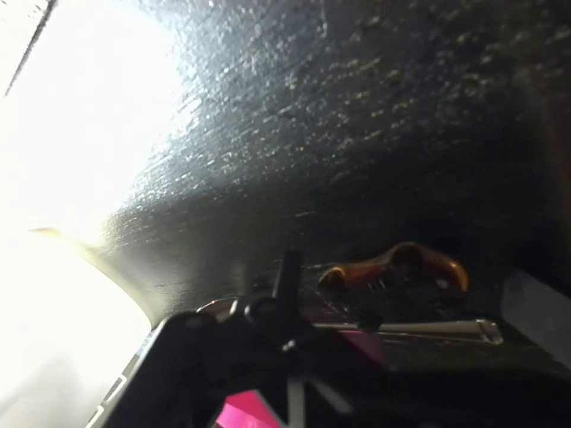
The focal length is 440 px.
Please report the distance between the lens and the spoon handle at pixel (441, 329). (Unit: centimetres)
About 19.7 centimetres.
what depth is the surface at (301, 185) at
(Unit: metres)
I'd estimate 0.178 metres.
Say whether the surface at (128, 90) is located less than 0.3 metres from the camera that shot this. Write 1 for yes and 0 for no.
1
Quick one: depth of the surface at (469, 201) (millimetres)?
Close to 139 millimetres.
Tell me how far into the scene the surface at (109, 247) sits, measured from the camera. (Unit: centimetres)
Somewhere near 35.5 centimetres.
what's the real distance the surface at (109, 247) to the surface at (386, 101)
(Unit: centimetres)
Around 28.7 centimetres.
